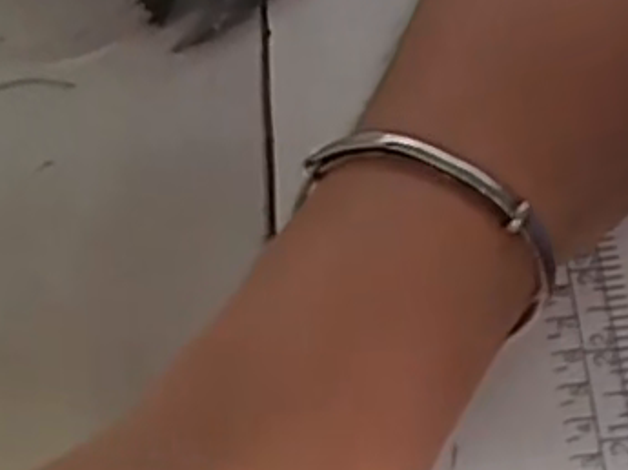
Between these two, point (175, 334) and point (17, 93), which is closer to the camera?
point (175, 334)

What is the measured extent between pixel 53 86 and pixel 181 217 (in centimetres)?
6.5

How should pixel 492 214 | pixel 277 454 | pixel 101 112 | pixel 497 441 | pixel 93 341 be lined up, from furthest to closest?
pixel 101 112 → pixel 93 341 → pixel 497 441 → pixel 492 214 → pixel 277 454

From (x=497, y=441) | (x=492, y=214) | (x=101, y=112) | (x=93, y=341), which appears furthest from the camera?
(x=101, y=112)

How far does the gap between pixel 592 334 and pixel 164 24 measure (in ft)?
0.565

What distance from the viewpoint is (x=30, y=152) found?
1.111 ft

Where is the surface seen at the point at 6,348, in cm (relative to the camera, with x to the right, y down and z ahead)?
(-8.4, 3.1, 30.1)

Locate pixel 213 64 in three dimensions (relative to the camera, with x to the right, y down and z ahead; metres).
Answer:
(-0.031, -0.053, 0.354)

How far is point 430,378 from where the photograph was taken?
224mm

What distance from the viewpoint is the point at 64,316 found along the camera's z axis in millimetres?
308

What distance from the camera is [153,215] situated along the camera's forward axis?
32.5 cm

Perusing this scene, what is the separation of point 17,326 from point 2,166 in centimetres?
5.6

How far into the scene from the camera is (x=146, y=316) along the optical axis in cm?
31.1

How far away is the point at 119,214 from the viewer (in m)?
0.326

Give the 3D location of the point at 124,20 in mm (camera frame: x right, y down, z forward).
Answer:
(-60, -67, 356)

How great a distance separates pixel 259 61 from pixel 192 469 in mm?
183

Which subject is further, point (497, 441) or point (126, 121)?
point (126, 121)

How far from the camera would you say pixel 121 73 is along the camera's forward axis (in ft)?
1.148

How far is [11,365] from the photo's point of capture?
0.977 feet

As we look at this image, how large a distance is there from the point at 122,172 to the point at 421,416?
5.84 inches

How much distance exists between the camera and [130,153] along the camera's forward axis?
0.336m

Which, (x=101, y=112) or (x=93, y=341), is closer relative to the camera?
(x=93, y=341)
